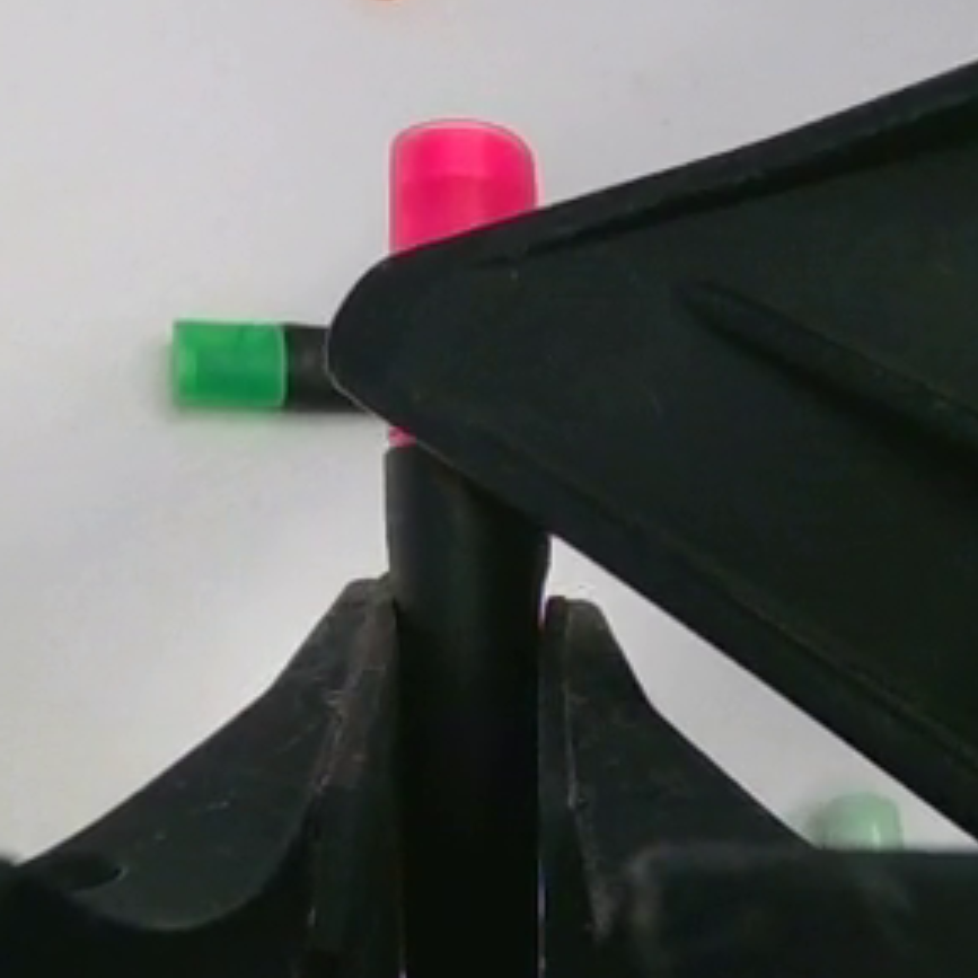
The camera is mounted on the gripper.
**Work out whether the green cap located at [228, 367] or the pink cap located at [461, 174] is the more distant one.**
The green cap

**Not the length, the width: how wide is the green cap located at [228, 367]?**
3.2 cm

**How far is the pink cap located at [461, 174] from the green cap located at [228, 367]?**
26.9 cm

